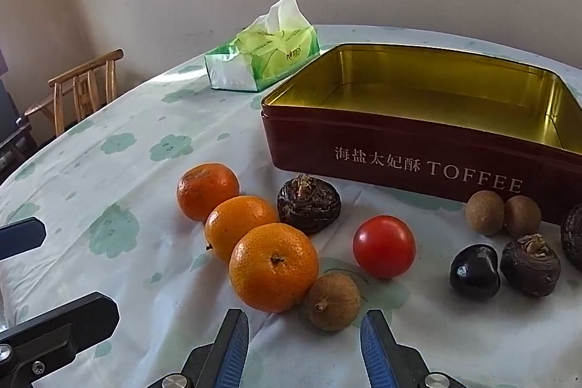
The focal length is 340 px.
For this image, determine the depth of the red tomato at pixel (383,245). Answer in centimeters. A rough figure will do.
15 centimeters.

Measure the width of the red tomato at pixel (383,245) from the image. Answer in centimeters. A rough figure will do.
3 centimeters.

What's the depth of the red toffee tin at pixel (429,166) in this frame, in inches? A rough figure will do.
8 inches.

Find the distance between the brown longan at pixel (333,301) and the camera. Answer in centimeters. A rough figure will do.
14 centimeters.

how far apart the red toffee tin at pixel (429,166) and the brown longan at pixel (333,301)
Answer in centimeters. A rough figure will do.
11 centimeters.

